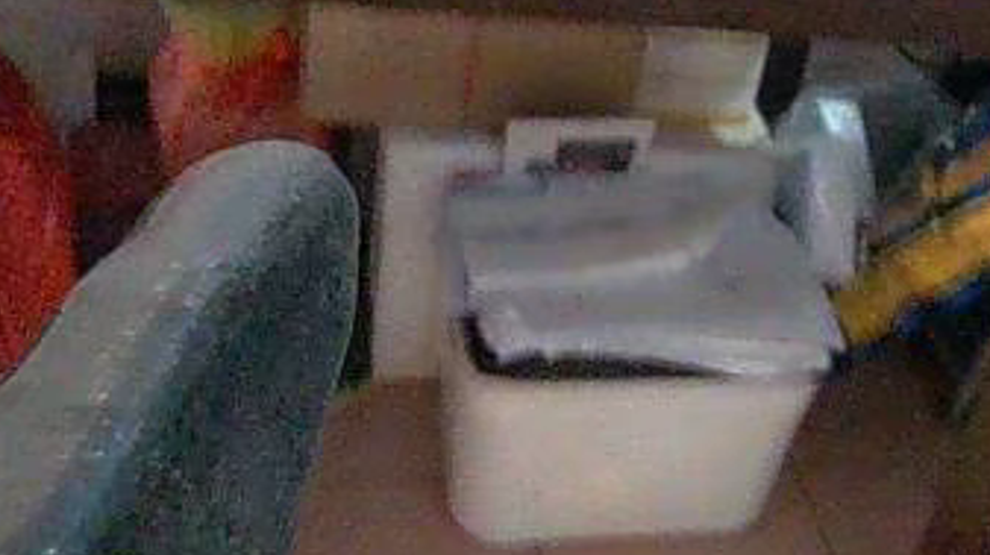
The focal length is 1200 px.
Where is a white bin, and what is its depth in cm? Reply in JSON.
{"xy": [556, 459], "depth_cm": 100.7}
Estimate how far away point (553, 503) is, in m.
1.042
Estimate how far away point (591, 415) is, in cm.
98.0
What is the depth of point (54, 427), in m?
0.062
